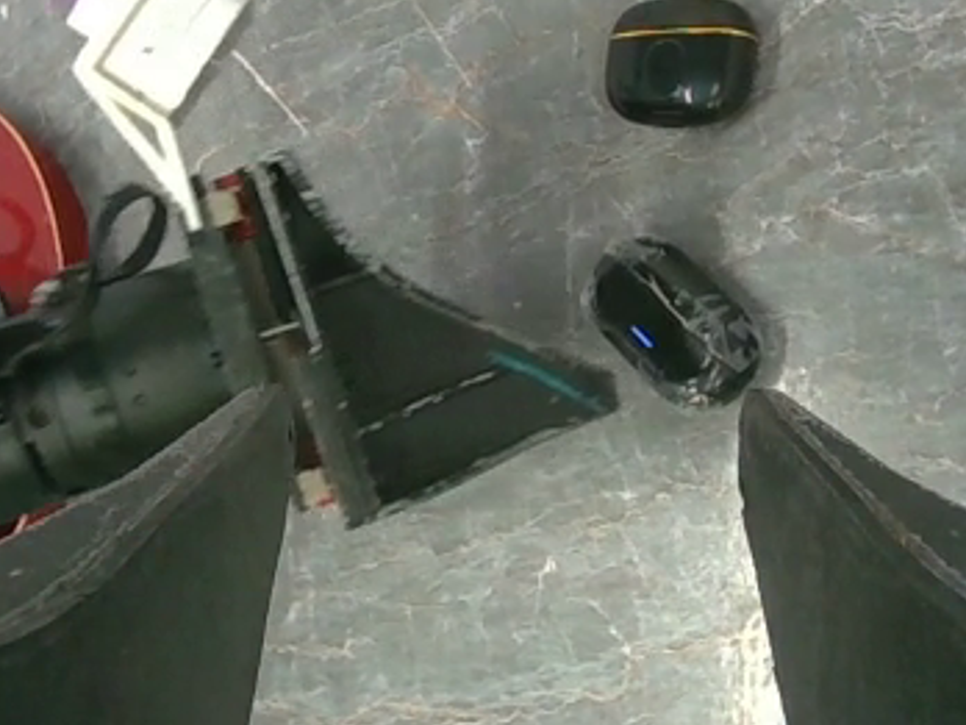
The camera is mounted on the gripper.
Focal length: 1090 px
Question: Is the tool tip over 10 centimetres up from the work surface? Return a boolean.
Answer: True

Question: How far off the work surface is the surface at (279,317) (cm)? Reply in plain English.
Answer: Measured up from the work surface, the surface at (279,317) is at 14.5 centimetres.

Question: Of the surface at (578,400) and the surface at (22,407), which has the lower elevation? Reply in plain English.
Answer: The one that's lower is the surface at (578,400).

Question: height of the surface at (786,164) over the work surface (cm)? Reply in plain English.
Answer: Relative to the work surface, the height of the surface at (786,164) is 0.0 centimetres.

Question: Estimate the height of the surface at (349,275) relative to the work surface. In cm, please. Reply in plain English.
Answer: Relative to the work surface, the height of the surface at (349,275) is 13.3 centimetres.

